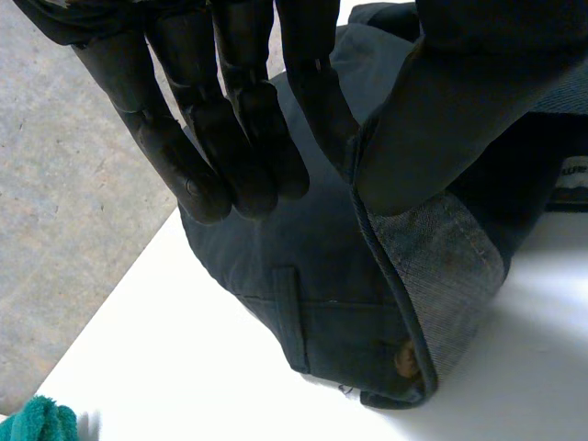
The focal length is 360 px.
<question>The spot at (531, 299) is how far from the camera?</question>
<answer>around 15 cm</answer>
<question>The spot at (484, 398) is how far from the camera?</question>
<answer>around 14 cm</answer>
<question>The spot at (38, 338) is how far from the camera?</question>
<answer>around 60 cm</answer>
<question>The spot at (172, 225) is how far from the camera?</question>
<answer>around 62 cm</answer>
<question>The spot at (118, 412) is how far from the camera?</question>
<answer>around 34 cm</answer>
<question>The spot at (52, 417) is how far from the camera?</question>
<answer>around 29 cm</answer>
